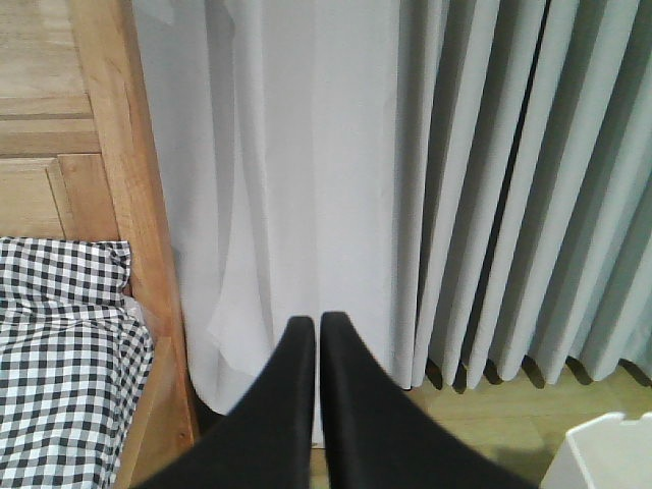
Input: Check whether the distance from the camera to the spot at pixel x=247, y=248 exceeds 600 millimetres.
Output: yes
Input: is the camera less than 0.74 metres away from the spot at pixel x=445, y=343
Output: no
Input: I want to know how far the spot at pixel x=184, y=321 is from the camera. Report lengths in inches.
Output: Depth: 37.6 inches.
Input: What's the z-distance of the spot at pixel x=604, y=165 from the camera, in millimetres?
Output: I'd estimate 1051 millimetres.
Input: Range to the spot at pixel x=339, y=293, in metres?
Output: Maybe 0.979 metres.
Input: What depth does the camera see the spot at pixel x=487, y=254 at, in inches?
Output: About 44.7 inches.
